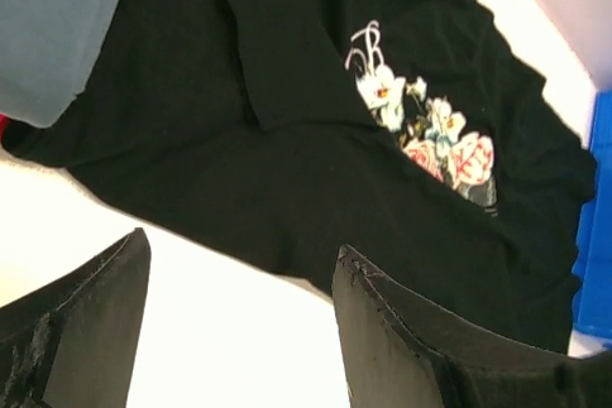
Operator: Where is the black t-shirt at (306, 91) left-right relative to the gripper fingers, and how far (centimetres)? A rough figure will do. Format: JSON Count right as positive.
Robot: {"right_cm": 4}
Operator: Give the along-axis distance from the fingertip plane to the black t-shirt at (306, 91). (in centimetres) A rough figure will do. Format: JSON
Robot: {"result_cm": 21}
